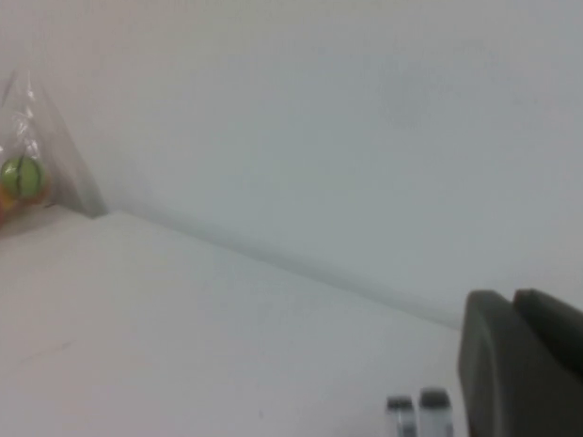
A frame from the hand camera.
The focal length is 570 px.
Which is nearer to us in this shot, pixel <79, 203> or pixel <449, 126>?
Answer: Pixel <449, 126>
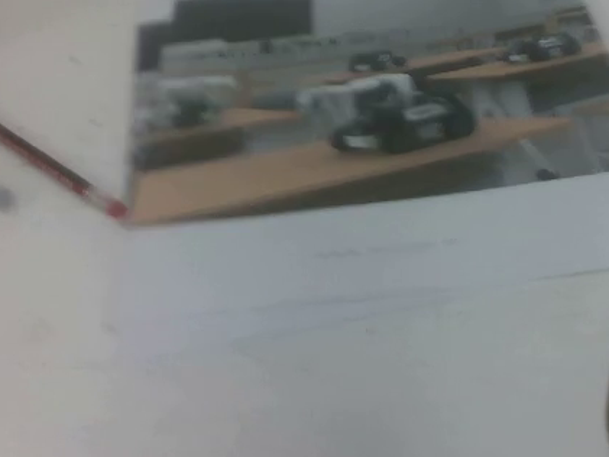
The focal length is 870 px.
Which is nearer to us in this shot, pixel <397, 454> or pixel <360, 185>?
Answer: Pixel <397, 454>
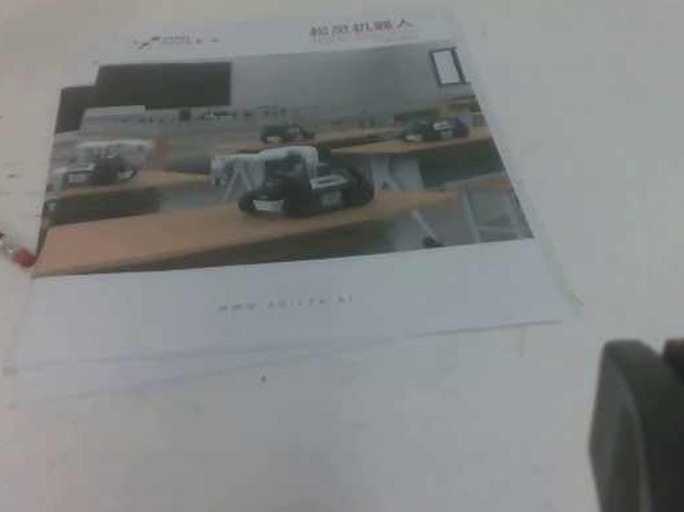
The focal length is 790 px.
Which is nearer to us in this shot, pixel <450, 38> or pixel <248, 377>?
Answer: Pixel <248, 377>
